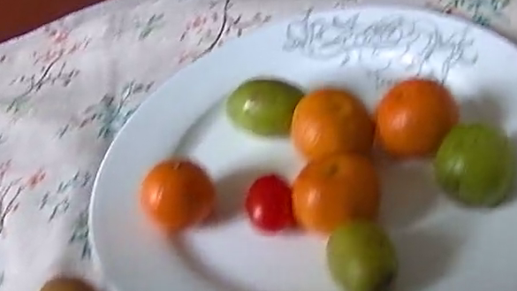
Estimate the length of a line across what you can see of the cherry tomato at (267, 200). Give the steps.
Real size ≈ 2.2 cm
Endpoints: (264, 176), (272, 232)
Apparent size = √((272 − 264)² + (232 − 176)²) = 57 px
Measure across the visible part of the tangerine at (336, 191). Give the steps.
Real size ≈ 3.2 cm
Endpoints: (293, 206), (379, 178)
Apparent size = √((379 − 293)² + (206 − 178)²) = 90 px
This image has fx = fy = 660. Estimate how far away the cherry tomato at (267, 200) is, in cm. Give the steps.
Depth = focal length × real size / apparent size = 660 × 2.2 / 57 = 25.5 cm
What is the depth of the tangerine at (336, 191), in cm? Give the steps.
Depth = focal length × real size / apparent size = 660 × 3.2 / 90 = 23.5 cm
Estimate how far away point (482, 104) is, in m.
0.249
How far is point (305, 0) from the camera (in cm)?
34.0
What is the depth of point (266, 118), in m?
0.272
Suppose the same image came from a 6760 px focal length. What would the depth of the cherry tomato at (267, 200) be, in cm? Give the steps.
Depth = focal length × real size / apparent size = 6760 × 2.2 / 57 = 260.9 cm
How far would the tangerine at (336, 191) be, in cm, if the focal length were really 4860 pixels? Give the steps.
Depth = focal length × real size / apparent size = 4860 × 3.2 / 90 = 172.8 cm
